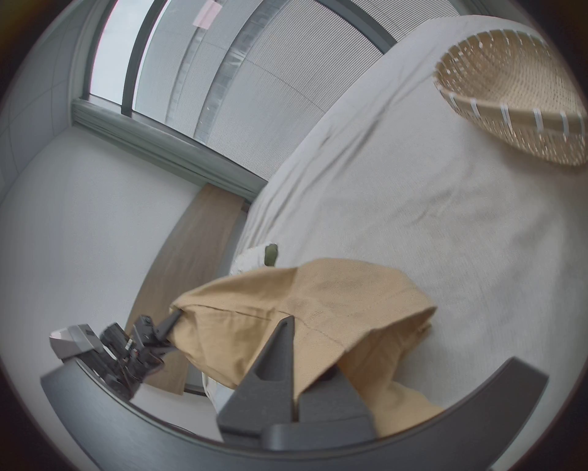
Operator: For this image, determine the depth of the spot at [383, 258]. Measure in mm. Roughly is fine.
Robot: 190mm
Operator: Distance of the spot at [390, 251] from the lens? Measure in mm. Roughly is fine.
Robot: 185mm
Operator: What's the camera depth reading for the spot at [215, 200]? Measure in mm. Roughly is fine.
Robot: 1250mm
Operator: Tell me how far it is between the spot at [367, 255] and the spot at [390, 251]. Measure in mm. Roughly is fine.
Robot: 37mm
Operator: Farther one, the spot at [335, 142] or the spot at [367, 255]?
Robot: the spot at [335, 142]
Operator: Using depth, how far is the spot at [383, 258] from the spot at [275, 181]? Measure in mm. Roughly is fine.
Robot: 929mm
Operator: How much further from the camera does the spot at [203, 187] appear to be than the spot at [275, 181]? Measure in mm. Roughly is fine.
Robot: 244mm
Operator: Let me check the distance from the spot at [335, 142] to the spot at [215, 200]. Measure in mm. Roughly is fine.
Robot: 1122mm
